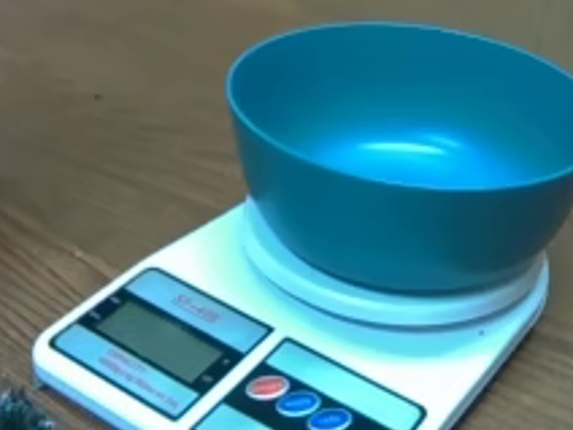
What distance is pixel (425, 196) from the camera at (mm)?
~320 mm

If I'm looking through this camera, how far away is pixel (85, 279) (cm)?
~43.0 cm

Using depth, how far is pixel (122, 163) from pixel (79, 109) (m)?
~0.074 m

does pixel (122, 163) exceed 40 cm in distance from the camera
yes

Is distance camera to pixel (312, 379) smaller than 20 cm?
no

